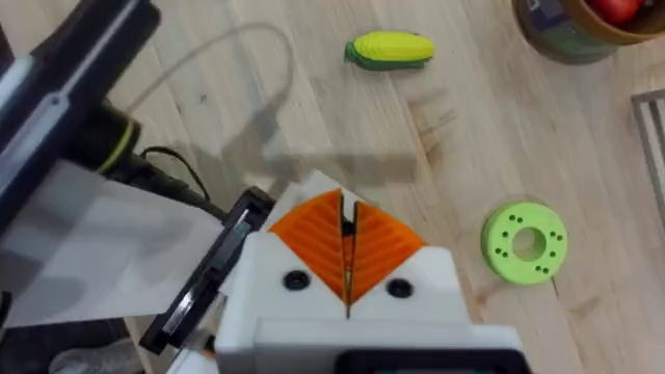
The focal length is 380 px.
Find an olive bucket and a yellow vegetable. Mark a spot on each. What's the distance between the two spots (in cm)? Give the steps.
Olive bucket: pixel (566, 29), depth ~ 35.2 cm
Yellow vegetable: pixel (390, 49), depth ~ 37.1 cm
Difference across the image ~ 16.2 cm
Depth difference = 37.1 - 35.2 = 1.9 cm
Distance = sqrt(difference across the image**2 + depth difference**2) = sqrt(16.2**2 + 1.9**2) = 16.3 cm
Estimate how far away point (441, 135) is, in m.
0.41
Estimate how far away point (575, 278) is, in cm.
43.0
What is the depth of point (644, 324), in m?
0.44
